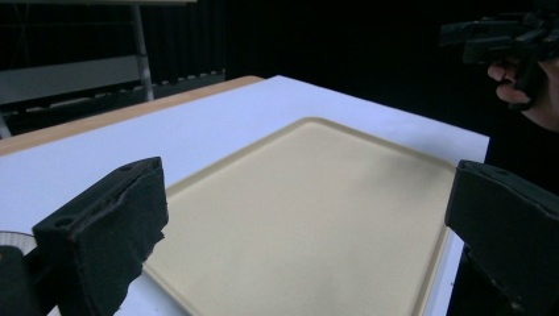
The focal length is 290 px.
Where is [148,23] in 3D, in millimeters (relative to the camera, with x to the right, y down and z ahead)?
(-949, -979, 2054)

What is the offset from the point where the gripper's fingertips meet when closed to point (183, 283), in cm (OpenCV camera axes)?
(-8.7, 9.5, 11.8)

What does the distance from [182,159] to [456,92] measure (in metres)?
0.77

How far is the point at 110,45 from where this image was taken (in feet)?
6.00

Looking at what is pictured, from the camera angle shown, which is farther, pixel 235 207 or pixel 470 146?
pixel 470 146

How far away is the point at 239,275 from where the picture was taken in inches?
9.53

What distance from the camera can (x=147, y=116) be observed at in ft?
1.62

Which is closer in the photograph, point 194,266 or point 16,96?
point 194,266

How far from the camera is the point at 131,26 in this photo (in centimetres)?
190.2

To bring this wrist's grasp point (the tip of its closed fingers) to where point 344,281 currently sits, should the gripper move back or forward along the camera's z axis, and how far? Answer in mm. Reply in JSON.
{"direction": "forward", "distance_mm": 132}

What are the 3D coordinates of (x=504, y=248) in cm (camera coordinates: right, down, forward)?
(5.6, 2.2, 7.0)

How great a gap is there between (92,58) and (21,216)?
6.233 ft

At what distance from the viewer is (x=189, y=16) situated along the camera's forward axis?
7.417 feet

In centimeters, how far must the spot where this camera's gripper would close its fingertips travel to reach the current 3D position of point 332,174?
27.8

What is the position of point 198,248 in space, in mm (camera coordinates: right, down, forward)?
(-75, 83, 263)

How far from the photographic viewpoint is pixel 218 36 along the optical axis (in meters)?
2.53

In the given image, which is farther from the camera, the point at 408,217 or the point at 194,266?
the point at 408,217

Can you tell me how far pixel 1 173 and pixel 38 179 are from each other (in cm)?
4.8

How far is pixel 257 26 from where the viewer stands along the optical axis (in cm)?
134.9

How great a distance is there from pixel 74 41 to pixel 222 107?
166.6cm

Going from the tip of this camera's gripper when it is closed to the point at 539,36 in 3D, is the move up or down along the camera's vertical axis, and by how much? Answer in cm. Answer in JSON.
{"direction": "up", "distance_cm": 13.3}

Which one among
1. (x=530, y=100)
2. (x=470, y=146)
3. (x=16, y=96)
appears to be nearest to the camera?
(x=530, y=100)

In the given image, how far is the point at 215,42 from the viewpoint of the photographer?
254.2 cm

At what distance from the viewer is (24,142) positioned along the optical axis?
419 mm

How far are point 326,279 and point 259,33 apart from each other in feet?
4.33

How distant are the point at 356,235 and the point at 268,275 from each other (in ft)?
0.34

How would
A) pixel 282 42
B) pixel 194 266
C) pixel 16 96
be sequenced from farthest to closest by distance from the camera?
pixel 16 96
pixel 282 42
pixel 194 266
